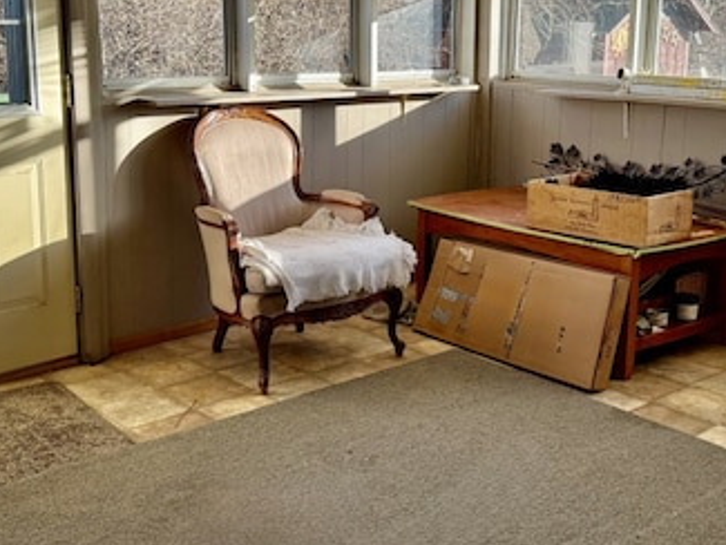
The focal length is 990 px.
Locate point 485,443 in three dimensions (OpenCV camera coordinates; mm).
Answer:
(404, 557, 3294)

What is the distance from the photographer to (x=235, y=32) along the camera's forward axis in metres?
4.22

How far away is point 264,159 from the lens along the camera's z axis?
4.18 meters

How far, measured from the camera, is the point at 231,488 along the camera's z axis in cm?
298

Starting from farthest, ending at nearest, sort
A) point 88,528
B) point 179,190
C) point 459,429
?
point 179,190 > point 459,429 > point 88,528

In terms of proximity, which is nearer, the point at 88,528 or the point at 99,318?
the point at 88,528

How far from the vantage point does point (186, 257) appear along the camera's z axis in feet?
14.0

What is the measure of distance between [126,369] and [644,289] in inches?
83.5

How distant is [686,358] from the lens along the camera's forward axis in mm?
4130

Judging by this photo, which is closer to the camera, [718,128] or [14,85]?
[14,85]

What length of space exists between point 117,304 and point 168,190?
20.3 inches

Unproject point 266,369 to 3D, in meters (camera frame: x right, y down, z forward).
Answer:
(-0.36, 0.36, 3.73)

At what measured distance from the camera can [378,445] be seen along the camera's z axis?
10.7ft

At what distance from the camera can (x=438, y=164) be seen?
5.18 metres

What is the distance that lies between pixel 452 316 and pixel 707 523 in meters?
1.68

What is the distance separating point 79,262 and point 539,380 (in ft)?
6.09

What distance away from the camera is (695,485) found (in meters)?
3.01

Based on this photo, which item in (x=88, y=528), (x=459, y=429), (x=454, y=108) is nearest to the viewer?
(x=88, y=528)

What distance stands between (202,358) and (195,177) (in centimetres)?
74

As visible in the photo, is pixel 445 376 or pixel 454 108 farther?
pixel 454 108

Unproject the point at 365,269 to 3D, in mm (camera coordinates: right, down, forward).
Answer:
(9, -16, 3810)

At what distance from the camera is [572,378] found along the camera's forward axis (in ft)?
12.4

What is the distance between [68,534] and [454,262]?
2143mm
